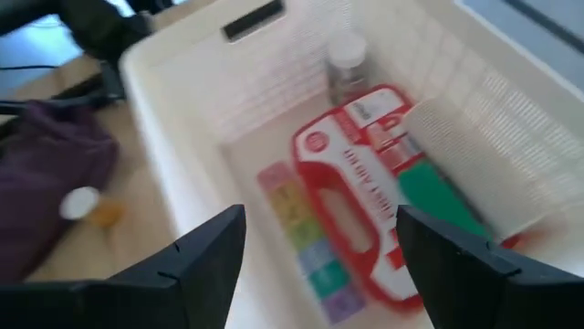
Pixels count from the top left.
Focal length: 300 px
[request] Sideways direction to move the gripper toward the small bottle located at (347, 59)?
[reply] right
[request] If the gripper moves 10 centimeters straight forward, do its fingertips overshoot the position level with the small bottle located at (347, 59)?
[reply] No
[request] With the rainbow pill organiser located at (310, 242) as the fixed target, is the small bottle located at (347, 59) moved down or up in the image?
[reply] down
